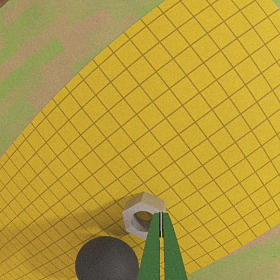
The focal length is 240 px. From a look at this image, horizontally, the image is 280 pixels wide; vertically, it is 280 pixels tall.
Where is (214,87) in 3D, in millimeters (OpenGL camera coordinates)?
(63, 45, -196)

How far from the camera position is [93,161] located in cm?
23.2

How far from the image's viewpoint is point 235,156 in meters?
0.208

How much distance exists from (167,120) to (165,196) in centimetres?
7.4

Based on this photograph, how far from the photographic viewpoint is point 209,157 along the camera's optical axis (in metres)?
0.212

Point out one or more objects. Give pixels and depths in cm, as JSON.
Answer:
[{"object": "ball", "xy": [107, 260], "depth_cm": 20.1}, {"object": "nut", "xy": [140, 204], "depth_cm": 21.3}]

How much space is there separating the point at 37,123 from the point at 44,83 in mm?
41

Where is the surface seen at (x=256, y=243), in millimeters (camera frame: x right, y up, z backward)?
(127, -116, -230)

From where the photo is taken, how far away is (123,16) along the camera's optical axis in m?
0.193

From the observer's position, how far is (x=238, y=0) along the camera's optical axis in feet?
0.563

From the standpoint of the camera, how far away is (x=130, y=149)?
22.2 centimetres

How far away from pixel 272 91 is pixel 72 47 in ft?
0.606

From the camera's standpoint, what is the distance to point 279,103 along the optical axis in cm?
18.9

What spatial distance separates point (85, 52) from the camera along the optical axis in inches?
8.14
